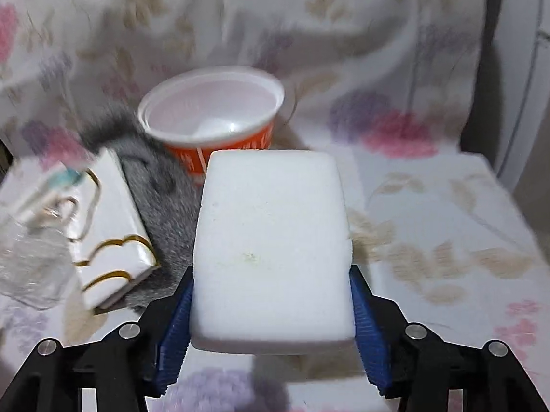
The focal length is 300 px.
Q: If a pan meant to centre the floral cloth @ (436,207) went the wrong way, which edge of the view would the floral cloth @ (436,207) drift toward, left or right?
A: Right.
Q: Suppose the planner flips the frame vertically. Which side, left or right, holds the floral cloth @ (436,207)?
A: Right.
